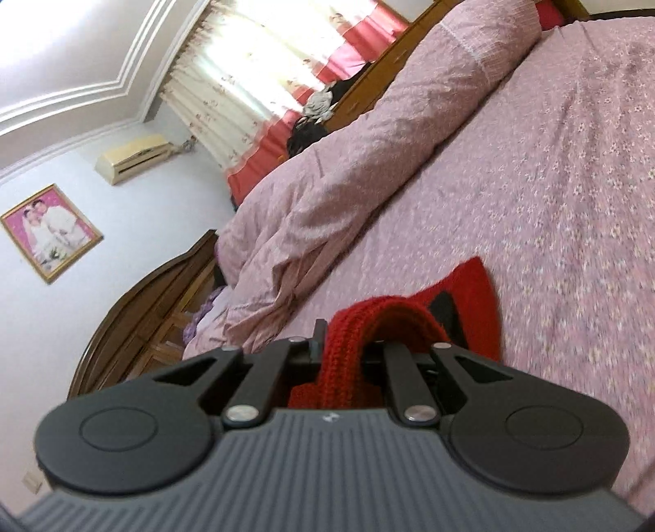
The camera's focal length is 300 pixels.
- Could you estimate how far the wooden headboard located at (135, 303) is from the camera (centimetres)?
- Approximately 152.9 cm.
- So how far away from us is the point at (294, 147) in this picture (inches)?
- I'd estimate 95.9 in.
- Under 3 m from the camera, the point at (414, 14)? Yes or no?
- yes
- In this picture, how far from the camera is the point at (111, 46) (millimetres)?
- I'd estimate 1494 mm.
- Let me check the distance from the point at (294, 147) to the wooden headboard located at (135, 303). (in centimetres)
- The distance is about 171.9 cm.
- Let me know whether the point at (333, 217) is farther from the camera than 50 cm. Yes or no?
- yes
